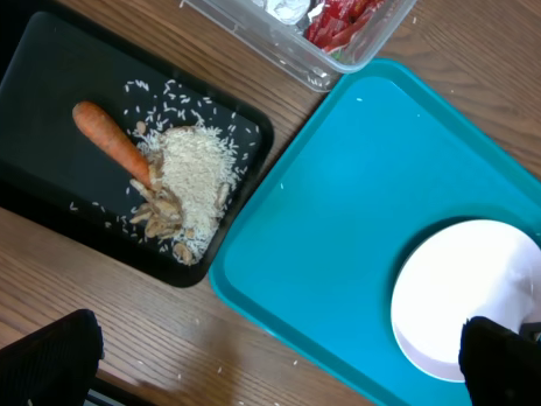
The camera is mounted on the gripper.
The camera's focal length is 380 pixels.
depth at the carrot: 345 millimeters
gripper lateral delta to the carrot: 170 millimeters left
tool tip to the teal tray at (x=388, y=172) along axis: 301 millimeters
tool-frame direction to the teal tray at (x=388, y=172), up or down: down
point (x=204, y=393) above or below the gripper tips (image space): below
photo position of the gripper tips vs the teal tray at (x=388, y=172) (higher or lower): lower
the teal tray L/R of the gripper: right
